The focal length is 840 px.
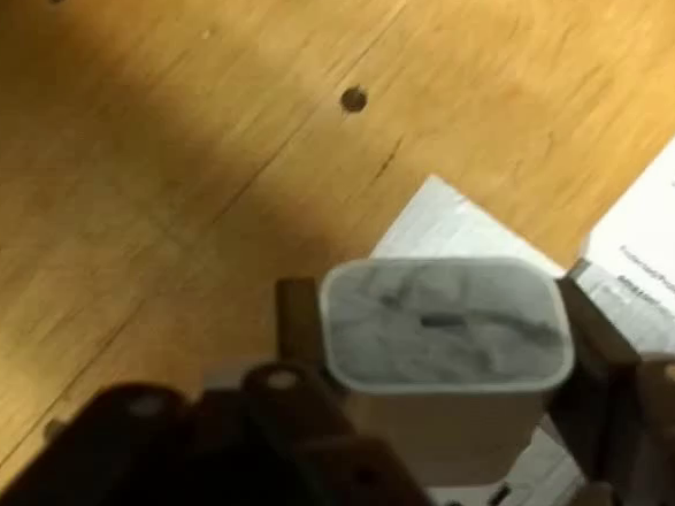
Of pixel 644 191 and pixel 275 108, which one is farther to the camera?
pixel 275 108

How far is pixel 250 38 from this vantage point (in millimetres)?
326

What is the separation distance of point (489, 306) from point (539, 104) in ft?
0.53

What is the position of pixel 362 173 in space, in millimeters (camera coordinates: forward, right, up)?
(301, 9, 28)

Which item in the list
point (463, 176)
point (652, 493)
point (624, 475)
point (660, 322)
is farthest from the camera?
point (463, 176)

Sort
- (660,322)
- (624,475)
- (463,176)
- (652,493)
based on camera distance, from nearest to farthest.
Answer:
(652,493) → (624,475) → (660,322) → (463,176)

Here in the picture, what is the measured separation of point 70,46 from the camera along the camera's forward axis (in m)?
0.34

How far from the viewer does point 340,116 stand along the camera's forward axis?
1.015 feet

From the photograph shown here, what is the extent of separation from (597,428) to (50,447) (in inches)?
3.59

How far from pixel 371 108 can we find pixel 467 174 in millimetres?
43

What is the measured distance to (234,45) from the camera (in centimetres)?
32.7

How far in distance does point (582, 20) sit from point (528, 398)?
7.77 inches

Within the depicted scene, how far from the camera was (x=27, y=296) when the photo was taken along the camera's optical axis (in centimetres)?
31.2

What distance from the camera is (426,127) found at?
0.30m

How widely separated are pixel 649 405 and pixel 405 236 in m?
0.17

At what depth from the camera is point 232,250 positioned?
30.2 cm

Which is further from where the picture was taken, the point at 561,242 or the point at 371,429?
the point at 561,242

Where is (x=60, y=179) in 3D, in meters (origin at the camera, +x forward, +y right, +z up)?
(0.324, -0.107, 0.028)

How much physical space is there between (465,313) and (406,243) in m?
0.14

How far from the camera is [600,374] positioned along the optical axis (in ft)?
0.48

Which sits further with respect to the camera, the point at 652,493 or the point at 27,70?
the point at 27,70

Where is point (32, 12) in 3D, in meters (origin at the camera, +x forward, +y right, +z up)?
(0.350, -0.126, 0.099)

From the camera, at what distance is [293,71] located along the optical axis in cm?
31.9
